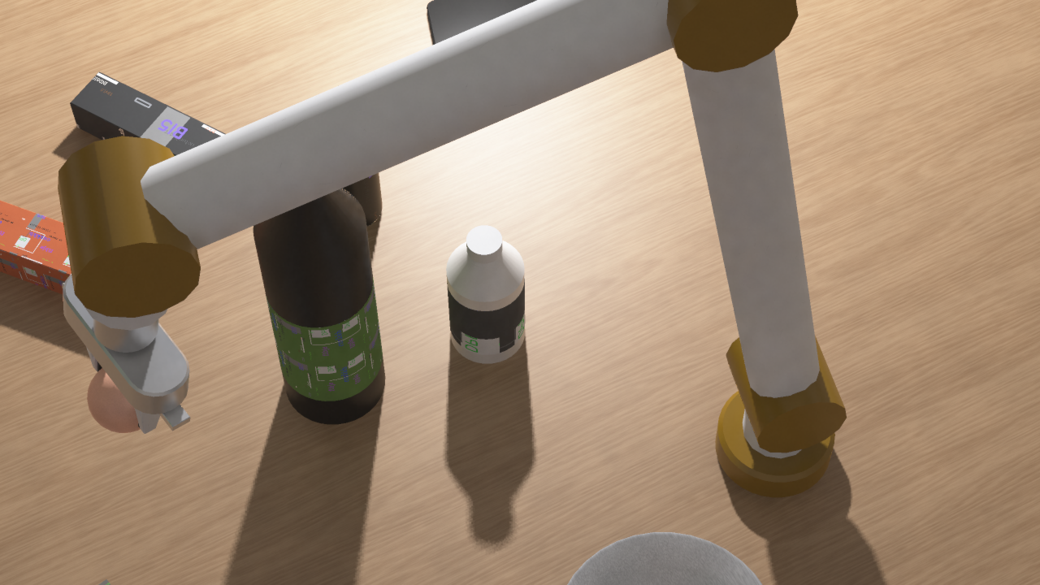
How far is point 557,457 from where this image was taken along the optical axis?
5.425 feet

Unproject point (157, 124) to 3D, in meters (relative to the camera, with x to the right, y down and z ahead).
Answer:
(-0.339, -0.157, 1.810)

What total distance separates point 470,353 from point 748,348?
1.017ft

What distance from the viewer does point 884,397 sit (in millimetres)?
1685

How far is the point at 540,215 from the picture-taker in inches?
70.71

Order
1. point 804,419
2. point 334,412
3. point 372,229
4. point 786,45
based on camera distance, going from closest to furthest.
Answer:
point 804,419 < point 334,412 < point 372,229 < point 786,45

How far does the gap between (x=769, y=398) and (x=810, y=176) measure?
0.35m

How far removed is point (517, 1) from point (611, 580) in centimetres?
64.0

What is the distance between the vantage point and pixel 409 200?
1.81 m

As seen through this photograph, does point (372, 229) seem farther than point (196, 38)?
No

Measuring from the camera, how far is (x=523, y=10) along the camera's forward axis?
113.2cm

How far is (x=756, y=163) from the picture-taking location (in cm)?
125.2

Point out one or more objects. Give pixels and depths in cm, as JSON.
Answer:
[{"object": "bottle", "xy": [323, 307], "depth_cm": 152.2}]

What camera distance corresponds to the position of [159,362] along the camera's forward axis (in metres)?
1.25

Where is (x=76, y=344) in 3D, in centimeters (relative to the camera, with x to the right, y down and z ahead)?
(-39.4, 4.7, 172.0)

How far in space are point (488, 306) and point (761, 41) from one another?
553 millimetres

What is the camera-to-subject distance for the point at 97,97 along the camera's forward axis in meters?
1.83

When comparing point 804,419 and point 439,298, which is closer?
point 804,419
